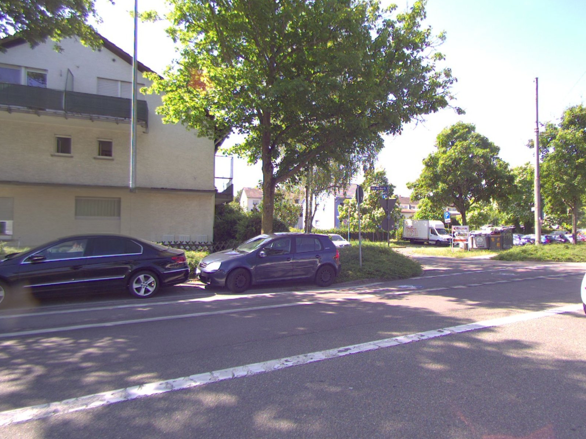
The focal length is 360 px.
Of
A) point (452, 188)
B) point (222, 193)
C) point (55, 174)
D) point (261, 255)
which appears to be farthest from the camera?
point (452, 188)

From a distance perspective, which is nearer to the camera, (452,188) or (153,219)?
(153,219)

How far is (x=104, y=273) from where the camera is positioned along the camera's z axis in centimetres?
820

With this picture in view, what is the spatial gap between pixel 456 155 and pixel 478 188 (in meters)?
5.88

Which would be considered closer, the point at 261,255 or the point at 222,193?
the point at 261,255

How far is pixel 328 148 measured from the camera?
497 inches

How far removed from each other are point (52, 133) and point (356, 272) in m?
14.6

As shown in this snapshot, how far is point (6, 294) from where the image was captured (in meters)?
7.52

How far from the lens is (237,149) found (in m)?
15.8

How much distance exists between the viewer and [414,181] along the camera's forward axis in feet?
93.3

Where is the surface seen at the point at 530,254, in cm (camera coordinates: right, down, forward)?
(1365, 195, 1989)

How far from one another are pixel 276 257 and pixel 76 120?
40.1 ft

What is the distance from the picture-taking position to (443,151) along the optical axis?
91.8 ft

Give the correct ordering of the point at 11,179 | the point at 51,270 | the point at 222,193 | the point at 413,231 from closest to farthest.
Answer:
the point at 51,270, the point at 11,179, the point at 222,193, the point at 413,231

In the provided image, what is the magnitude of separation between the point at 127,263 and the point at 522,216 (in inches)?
2533

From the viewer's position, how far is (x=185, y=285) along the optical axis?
32.5ft

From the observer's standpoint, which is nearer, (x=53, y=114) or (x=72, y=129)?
(x=53, y=114)

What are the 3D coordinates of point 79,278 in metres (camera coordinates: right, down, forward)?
(-4.50, 1.21, 8.00)

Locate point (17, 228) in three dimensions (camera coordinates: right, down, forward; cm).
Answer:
(-1163, 39, 1622)

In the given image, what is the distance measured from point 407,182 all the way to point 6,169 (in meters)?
23.9

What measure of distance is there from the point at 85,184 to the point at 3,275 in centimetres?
945

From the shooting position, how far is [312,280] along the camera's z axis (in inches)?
424

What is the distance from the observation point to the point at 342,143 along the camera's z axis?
1188 cm
